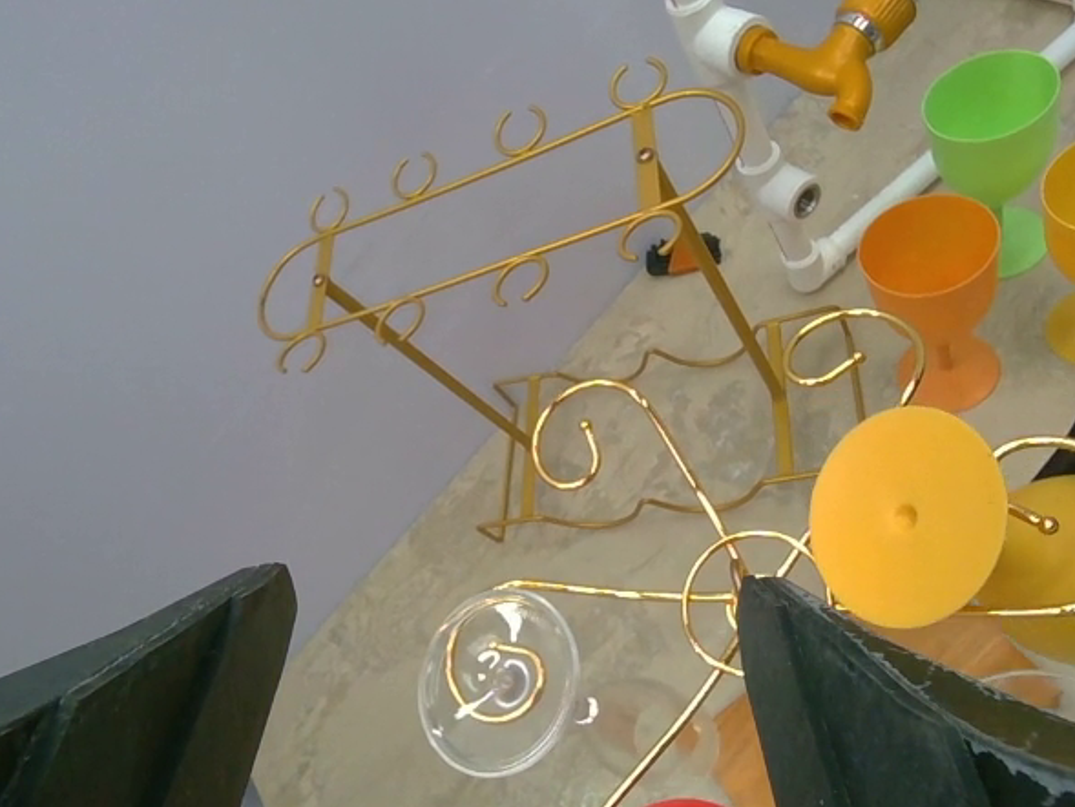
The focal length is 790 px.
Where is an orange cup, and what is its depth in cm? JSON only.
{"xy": [929, 245], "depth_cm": 53.9}
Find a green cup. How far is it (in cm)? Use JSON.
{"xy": [988, 104], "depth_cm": 56.5}
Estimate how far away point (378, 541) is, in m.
0.806
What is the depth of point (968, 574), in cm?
24.2
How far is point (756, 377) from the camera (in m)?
0.708
